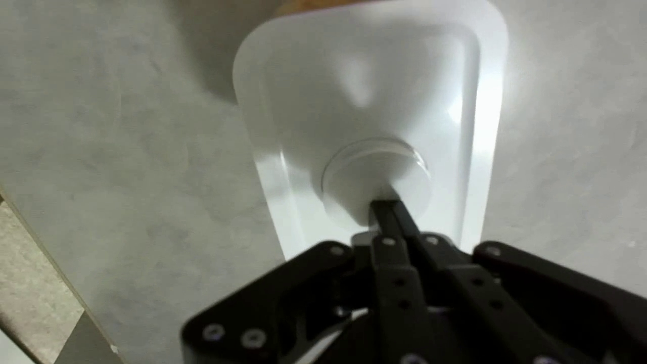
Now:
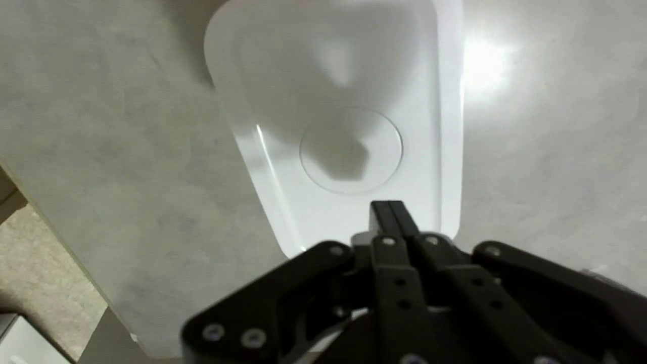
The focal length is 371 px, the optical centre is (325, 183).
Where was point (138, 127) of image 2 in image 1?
[133, 135]
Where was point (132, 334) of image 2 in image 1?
[112, 346]
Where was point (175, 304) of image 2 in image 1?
[159, 315]
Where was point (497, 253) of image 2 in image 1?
on the gripper
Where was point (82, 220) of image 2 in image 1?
[65, 227]
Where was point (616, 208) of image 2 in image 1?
[608, 233]
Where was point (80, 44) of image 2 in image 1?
[77, 47]
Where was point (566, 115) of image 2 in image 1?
[567, 143]
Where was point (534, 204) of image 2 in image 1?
[529, 227]
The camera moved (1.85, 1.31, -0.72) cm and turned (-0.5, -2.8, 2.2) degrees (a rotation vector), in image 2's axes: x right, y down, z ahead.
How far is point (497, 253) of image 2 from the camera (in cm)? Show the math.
Same point in image 1: it moves with the camera, so can't triangulate
Estimated depth ≈ 11.8 cm
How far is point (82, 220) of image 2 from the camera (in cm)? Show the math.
Same point in image 1: (65, 227)
Lens distortion: small
Corrected for the turn = (65, 227) rotated by (0.5, 2.8, -2.2) degrees = (93, 232)
Parallax in y = 232 − 220 = 12 px
Pixels from centre = 232 − 183 = 49 px
Depth = (focal length × move down − pixels from centre × move ahead) / parallax = (371 × 1.31 − 49 × (-0.72)) / 12 = (486.01 − (-35.28)) / 12 = 521.29 / 12 = 43.4 cm
